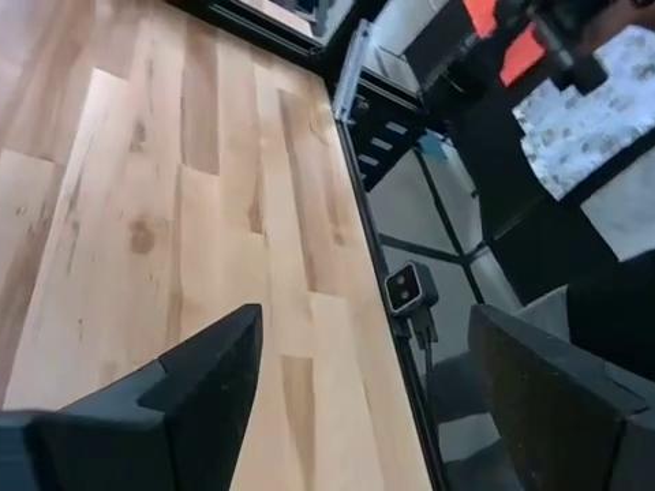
d(the surface at x=523, y=266, the surface at x=247, y=315): 2.42 metres
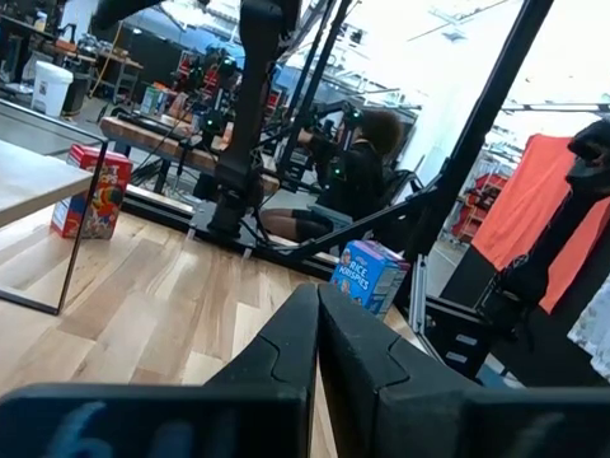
d(the surface at x=94, y=54, the surface at x=359, y=34): 2.93 metres
